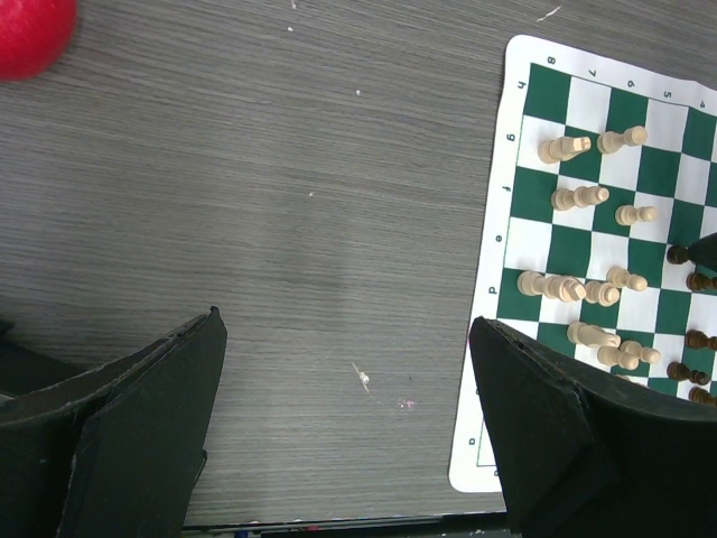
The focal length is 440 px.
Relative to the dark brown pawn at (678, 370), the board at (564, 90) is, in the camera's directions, 11.5cm to the left, 21.6cm up and 4.1cm back.
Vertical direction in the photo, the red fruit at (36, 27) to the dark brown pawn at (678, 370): down.
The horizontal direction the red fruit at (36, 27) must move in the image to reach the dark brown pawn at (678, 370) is right.
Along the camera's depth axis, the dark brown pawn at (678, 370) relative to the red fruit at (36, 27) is farther.
